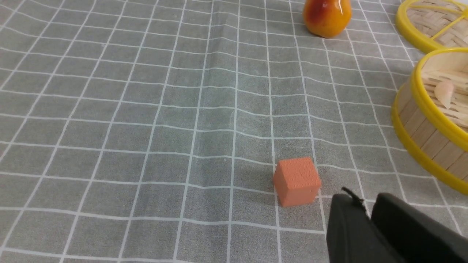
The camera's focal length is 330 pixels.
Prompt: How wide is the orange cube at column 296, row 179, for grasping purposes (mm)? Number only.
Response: 48

